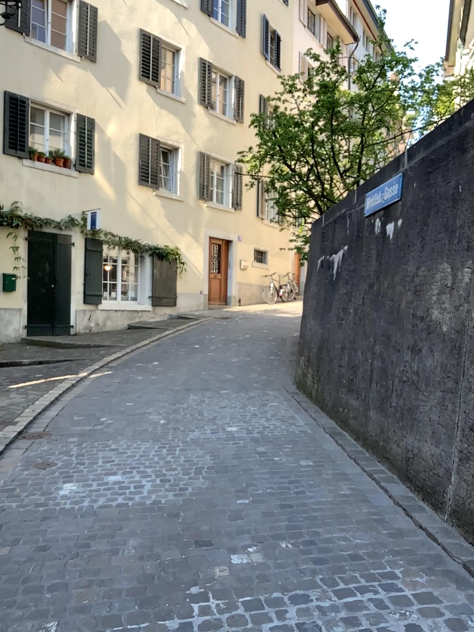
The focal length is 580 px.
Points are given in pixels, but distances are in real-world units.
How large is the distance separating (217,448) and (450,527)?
6.72 feet

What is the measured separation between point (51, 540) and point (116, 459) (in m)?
1.37

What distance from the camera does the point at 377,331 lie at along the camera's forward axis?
4656 mm

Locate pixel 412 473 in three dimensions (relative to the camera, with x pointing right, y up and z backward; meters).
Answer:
(1.12, -1.00, -3.72)

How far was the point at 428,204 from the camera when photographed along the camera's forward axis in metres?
3.95

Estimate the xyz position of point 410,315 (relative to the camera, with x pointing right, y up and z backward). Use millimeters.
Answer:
(1207, 3, -4061)

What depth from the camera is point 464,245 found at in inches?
135

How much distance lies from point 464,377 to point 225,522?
1.55 meters

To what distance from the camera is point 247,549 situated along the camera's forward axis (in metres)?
2.93

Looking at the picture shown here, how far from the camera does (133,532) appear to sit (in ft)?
10.3

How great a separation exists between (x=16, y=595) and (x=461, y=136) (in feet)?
11.2

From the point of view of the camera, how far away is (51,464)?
4.26 metres

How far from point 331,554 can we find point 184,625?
2.94 ft

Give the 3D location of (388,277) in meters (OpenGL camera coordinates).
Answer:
(1.18, 0.30, -4.55)

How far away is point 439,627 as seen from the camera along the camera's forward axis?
2.28 meters

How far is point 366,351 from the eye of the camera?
4864 mm

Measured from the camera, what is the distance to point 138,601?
2458mm

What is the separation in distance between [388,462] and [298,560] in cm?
155
